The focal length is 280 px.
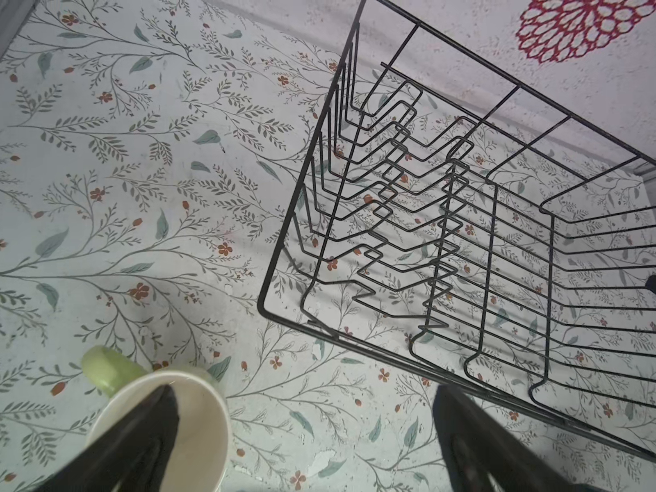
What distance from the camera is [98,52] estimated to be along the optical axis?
30.9 cm

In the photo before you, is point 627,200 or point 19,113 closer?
point 19,113

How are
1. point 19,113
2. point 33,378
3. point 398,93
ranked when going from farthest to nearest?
point 398,93 → point 19,113 → point 33,378

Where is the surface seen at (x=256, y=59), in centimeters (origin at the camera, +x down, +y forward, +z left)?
(-25.0, 38.6, 10.4)

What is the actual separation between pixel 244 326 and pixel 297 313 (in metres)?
0.060

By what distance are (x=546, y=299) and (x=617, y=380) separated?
0.512ft

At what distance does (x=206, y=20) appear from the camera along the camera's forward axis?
0.374 meters

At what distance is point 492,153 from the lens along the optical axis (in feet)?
1.665

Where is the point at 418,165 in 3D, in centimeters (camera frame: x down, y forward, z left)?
(-11.8, 43.7, -13.8)

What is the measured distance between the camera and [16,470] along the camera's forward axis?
19.9 cm

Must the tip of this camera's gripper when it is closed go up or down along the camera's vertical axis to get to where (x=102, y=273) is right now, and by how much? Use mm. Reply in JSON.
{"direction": "up", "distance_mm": 25}

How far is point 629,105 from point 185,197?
79.1cm

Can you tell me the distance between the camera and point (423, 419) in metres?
0.331

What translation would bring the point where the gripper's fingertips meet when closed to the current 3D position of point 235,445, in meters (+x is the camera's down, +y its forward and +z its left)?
(0.127, 0.163, 0.080)

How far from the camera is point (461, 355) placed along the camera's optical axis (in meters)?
0.372

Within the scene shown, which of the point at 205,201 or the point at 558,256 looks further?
the point at 558,256

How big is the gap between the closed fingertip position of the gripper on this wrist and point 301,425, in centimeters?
22.5

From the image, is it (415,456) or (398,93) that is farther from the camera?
(398,93)

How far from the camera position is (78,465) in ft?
0.207

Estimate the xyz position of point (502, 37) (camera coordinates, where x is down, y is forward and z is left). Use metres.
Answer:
(-0.311, 0.457, -0.276)

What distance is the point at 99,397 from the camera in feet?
0.753

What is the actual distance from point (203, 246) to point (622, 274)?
28.02 inches

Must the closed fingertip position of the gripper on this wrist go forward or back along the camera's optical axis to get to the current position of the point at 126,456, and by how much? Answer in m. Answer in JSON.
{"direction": "back", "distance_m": 0.023}

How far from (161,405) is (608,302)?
26.53 inches

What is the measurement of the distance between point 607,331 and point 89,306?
2.366 feet

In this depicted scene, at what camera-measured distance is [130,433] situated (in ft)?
0.242

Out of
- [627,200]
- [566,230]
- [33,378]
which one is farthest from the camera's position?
[627,200]
